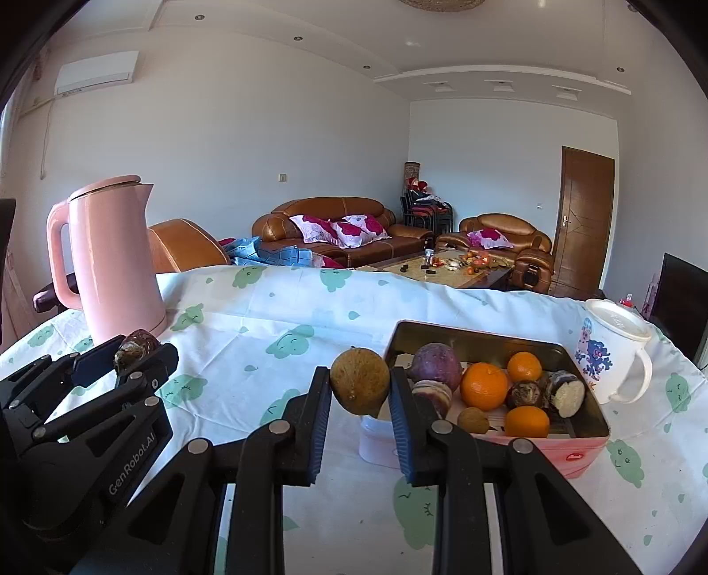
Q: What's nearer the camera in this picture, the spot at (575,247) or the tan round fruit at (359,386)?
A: The tan round fruit at (359,386)
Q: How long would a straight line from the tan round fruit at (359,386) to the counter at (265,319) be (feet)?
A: About 0.9 ft
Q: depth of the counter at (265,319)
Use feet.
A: About 1.2 ft
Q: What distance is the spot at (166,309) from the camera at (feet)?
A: About 1.2 ft
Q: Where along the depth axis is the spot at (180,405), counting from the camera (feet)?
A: About 0.7 ft
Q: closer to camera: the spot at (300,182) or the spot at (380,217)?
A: The spot at (300,182)
